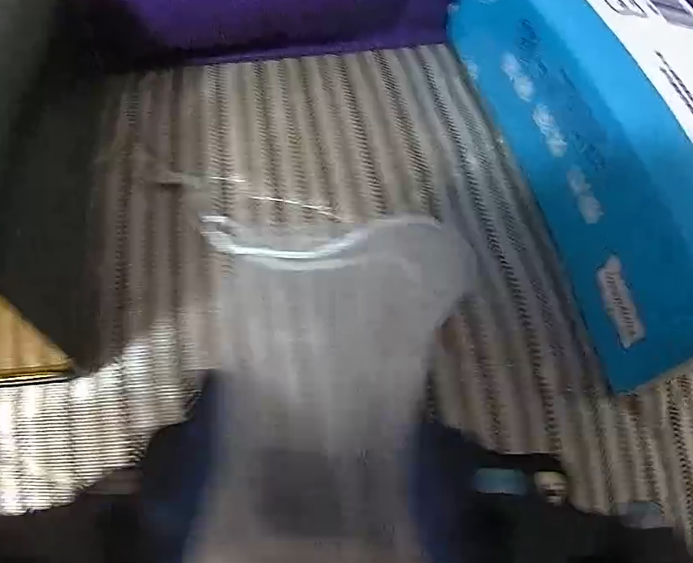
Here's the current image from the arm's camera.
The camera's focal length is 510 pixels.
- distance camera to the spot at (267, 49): 0.179 m
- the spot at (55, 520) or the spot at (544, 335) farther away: The spot at (544, 335)
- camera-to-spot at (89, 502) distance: 0.072 m
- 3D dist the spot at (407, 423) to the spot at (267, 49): 0.143 m
